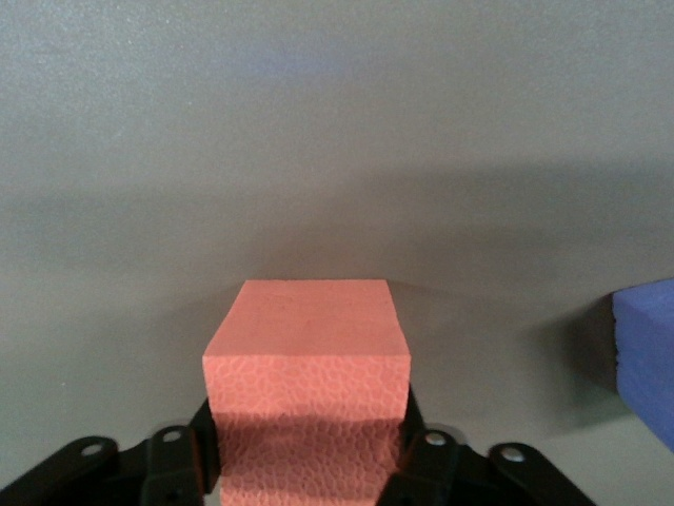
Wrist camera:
The range from the camera to point (154,60) is 14.3 centimetres.
Taking depth into account, point (154,60) and point (567,142) are 15.4 centimetres apart.
Of point (268,315) and point (122,443), the one sitting further away is point (122,443).
Point (25,274) appears at a camera distance of 17.0 centimetres.
